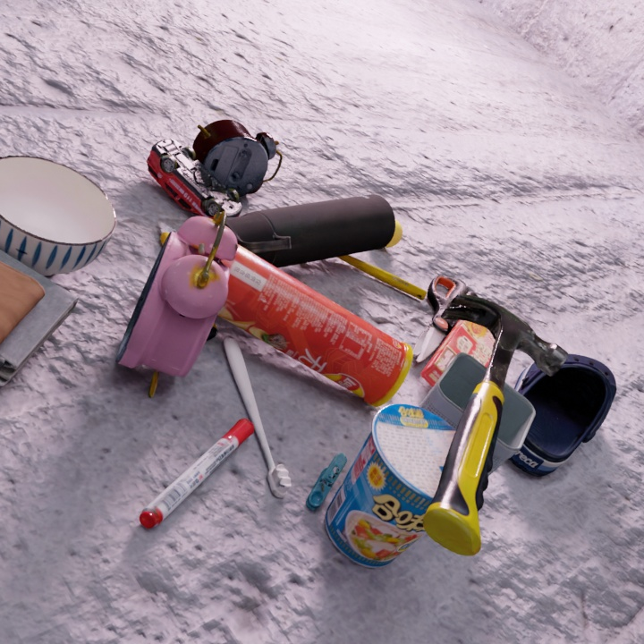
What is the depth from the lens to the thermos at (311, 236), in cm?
91.2
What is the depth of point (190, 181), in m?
0.895
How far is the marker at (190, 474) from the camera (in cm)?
63.9
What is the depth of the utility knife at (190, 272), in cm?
81.0
